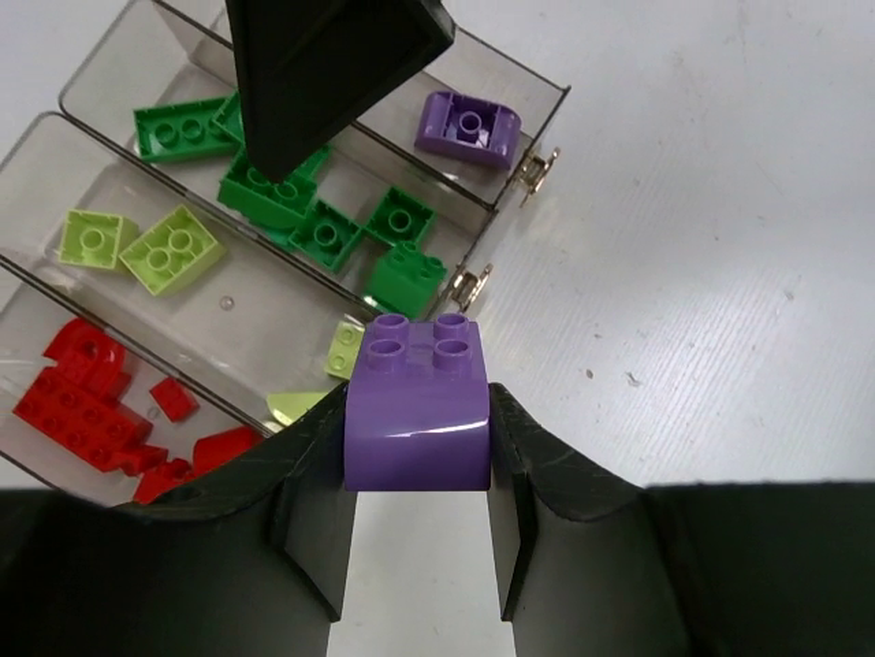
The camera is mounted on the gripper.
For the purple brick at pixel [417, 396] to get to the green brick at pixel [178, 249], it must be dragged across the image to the left.
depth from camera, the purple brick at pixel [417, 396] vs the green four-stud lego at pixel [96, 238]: closer
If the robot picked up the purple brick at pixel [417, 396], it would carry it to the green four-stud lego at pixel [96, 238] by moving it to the left in the frame.
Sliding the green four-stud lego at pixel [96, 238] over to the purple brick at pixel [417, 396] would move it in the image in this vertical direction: down.
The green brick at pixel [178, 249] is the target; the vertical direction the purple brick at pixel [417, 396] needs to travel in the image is up.
